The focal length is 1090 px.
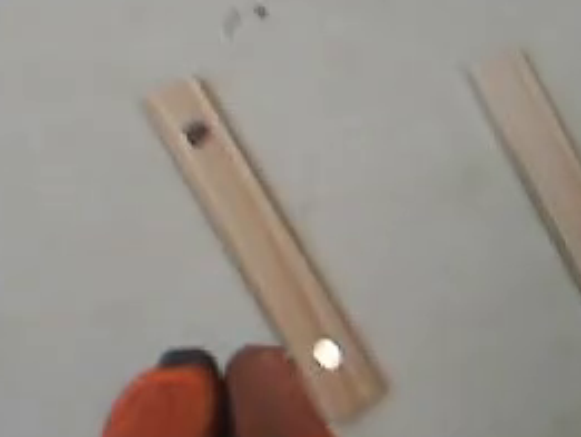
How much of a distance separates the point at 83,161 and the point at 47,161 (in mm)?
10

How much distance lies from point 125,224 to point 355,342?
0.250ft

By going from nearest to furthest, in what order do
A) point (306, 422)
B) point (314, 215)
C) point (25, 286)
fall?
1. point (306, 422)
2. point (25, 286)
3. point (314, 215)

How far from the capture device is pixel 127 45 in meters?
0.329

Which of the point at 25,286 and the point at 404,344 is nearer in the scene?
the point at 25,286

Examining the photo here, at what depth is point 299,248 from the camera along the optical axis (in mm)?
330

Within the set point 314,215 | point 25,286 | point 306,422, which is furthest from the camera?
point 314,215

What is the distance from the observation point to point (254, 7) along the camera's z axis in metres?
0.343

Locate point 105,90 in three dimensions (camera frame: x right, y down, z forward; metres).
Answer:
(-0.056, -0.038, 0.325)

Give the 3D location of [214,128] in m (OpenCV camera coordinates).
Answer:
(-0.023, -0.027, 0.331)

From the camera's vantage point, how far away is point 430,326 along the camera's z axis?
33.9cm

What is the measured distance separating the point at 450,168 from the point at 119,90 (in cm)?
10.7

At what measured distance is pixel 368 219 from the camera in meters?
0.340

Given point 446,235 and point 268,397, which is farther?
point 446,235

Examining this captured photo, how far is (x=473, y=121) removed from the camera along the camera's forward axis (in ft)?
1.166

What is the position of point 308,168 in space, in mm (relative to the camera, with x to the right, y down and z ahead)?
(5, -15, 338)

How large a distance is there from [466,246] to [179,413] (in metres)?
0.256

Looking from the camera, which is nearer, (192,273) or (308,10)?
(192,273)

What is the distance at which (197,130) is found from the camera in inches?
12.95

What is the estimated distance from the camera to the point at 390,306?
337mm

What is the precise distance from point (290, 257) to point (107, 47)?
84 millimetres

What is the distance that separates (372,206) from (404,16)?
0.065 metres

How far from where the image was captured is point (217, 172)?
12.88 inches
